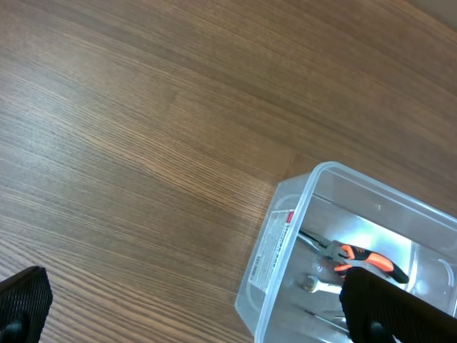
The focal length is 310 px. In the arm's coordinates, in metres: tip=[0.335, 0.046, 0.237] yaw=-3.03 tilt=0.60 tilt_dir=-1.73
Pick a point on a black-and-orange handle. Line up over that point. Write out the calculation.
Black-and-orange handle: at (360, 253)
Going straight down, the gripper lands at: (155, 230)
Offset right in the picture ≈ 0.241 m
Offset up in the picture ≈ -0.027 m
Picture right, in the arm's axes = (cos(yaw), sin(yaw)) = (cos(-3.03), sin(-3.03)) = (-0.994, -0.111)
Picture up, in the arm's axes = (-sin(yaw), cos(yaw)) = (0.111, -0.994)
Move = offset right * picture right + offset up * picture up = 0.241 * (-0.994, -0.111) + (-0.027) * (0.111, -0.994) = (-0.243, 0.000) m
Target = tip + move = (0.335, 0.046) + (-0.243, 0.000) = (0.092, 0.046) m
Length of the move = sqrt((-0.243)^2 + 0.000^2) = 0.243 m
Lined up to begin with (within 0.02 m)? 0.243 >= 0.02, so no
